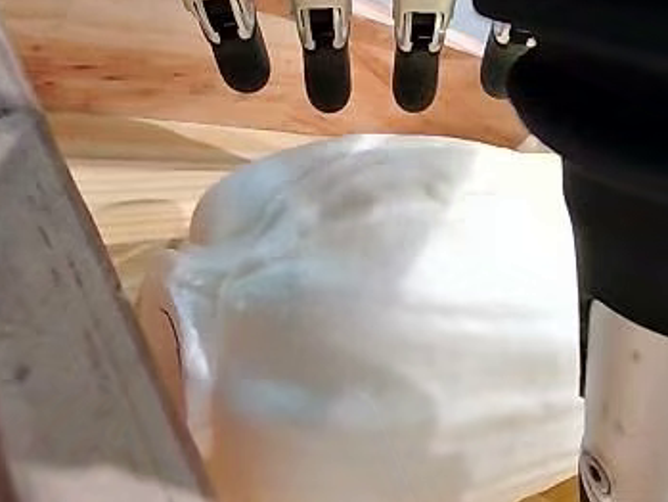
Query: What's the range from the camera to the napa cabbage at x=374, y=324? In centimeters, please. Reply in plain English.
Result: Roughly 13.4 cm.
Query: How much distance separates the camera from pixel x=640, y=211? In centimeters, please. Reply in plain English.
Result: That's 5.8 cm.
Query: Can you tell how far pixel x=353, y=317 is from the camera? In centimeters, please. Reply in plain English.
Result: It's 13.5 cm away.
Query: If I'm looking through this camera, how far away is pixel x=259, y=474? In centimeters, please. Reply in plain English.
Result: Looks like 12.5 cm.
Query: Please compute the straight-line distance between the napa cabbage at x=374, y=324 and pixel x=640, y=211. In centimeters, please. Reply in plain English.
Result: I'd say 8.2 cm.
